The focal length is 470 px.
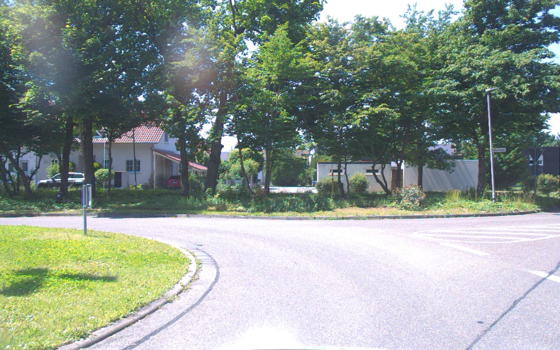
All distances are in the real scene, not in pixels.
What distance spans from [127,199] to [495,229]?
1897cm

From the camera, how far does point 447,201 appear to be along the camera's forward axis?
20.1 meters

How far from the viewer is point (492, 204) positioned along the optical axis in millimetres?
19669

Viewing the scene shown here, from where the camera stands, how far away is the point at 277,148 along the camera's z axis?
2078 cm

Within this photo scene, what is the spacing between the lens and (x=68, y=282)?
5889 mm

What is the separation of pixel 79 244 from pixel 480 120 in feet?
71.8

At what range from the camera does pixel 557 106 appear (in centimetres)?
2453

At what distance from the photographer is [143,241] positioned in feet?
33.6

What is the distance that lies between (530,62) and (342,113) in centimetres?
901

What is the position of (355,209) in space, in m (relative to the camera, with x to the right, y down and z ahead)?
(2.85, 1.45, 19.05)

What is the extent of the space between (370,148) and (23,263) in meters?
21.2

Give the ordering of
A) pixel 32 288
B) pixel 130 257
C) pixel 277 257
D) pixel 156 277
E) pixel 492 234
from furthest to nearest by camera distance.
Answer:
pixel 492 234
pixel 277 257
pixel 130 257
pixel 156 277
pixel 32 288

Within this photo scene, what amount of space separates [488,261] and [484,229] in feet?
17.5

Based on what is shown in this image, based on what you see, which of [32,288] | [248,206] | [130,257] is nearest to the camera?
[32,288]

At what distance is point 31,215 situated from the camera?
62.9 ft

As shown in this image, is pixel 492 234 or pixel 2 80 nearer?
pixel 492 234

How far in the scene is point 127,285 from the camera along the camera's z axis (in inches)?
232

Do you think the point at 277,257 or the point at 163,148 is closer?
the point at 277,257

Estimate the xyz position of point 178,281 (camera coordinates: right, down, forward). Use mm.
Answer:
(-1437, 1408, 6366)

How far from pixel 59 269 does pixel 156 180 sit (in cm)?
3773

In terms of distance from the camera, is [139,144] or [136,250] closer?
[136,250]

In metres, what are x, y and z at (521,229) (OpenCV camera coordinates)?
(6.62, 1.53, 13.16)

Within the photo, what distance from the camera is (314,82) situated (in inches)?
900
